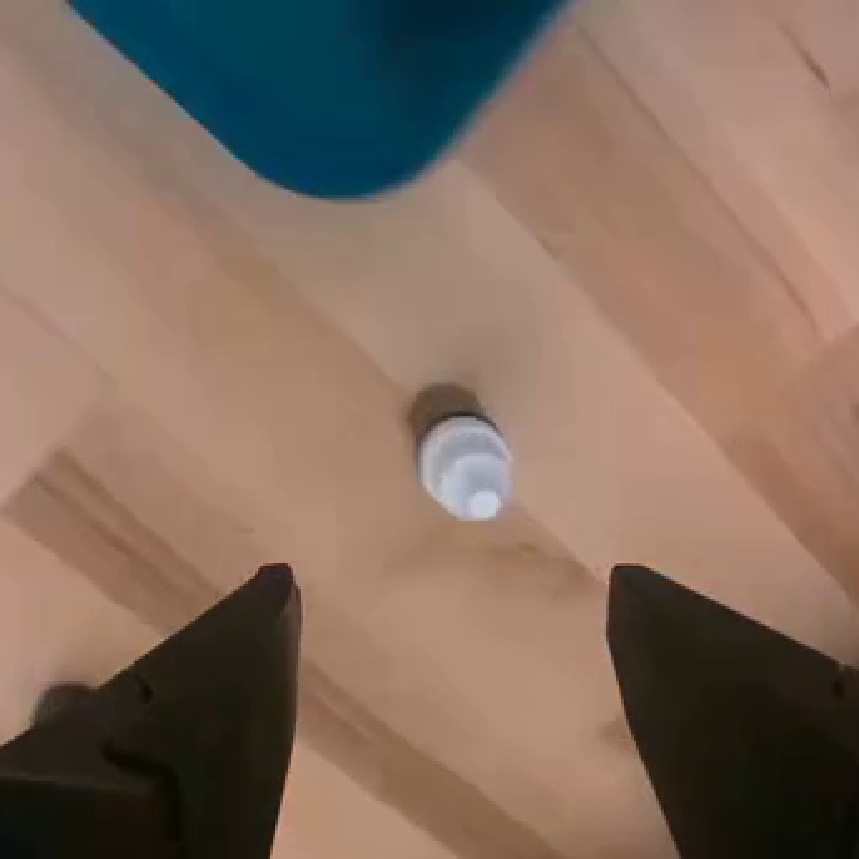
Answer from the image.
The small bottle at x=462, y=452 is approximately 0.7 inches in width.
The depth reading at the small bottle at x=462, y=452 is 6.6 inches.
